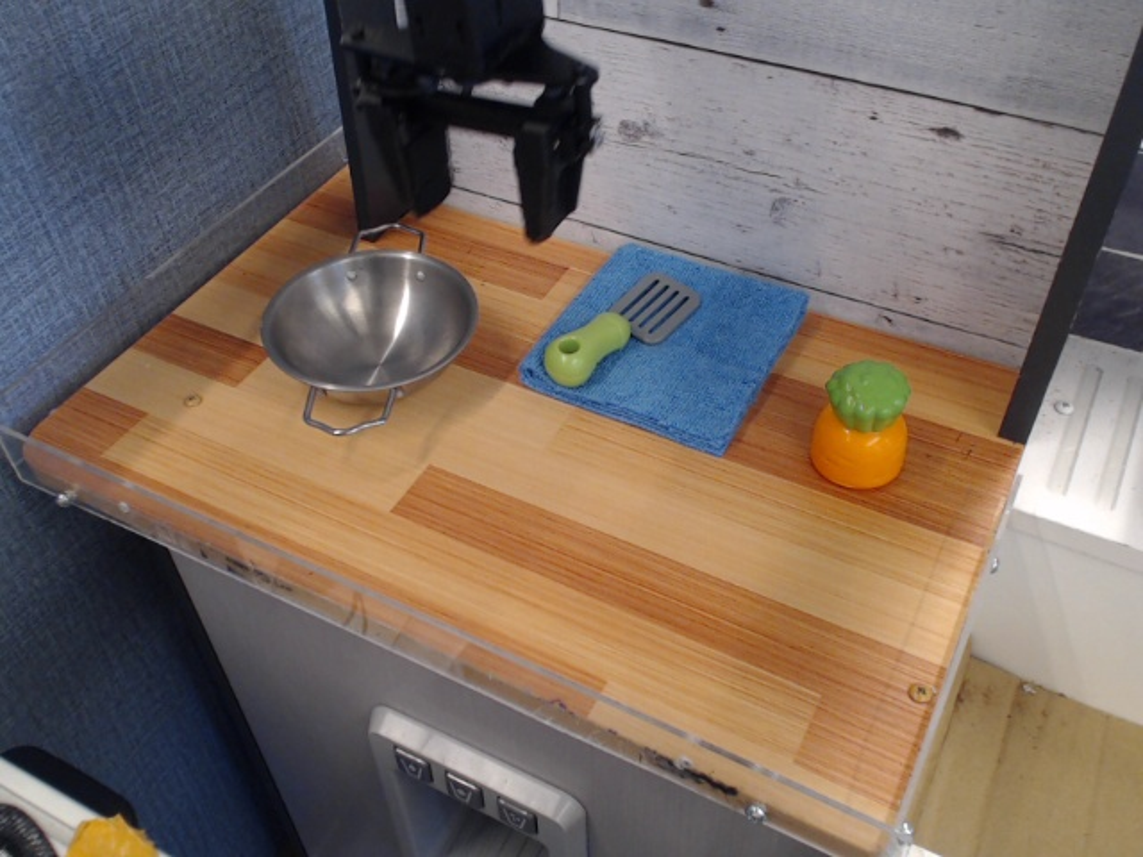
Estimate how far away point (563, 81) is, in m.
0.36
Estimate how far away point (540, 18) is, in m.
0.39
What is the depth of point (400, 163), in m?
0.41
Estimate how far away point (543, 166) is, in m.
0.38
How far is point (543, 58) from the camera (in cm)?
37.2
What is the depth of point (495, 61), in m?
0.37
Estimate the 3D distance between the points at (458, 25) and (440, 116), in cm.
4.5
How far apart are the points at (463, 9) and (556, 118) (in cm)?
4.6
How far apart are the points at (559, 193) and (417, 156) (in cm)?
5.8
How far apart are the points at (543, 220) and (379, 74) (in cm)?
8.2
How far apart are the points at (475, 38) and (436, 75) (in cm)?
2.2
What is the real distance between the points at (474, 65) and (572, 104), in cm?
3.6
